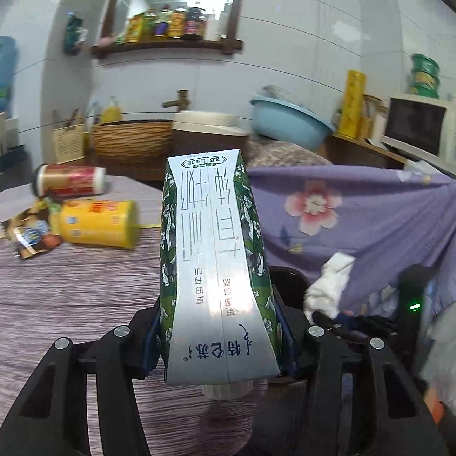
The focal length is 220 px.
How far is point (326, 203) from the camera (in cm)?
54.2
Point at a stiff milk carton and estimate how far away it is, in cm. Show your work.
Pixel: (212, 263)
Edges: (159, 280), (268, 270)
Span in pixels = sqrt((268 - 159)**2 + (280 - 270)**2) = 109 px
Physical span ~ 5.2 cm
Depth = focal length * physical span / span in pixels = 220 * 5.2 / 109 = 10.5 cm
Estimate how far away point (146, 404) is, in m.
0.128
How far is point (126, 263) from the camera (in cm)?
27.0
